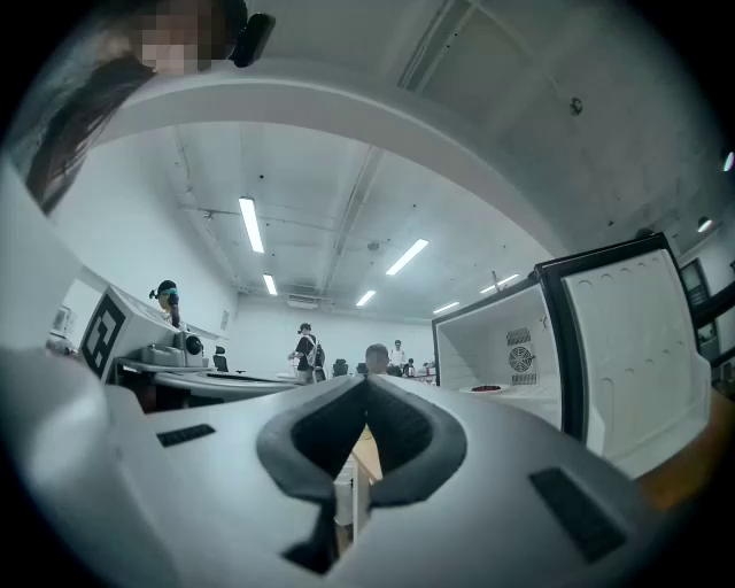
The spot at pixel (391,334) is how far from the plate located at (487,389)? 528cm
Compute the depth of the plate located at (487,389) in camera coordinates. 40cm
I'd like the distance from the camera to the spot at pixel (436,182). 236cm
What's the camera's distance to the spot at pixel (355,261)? 416cm
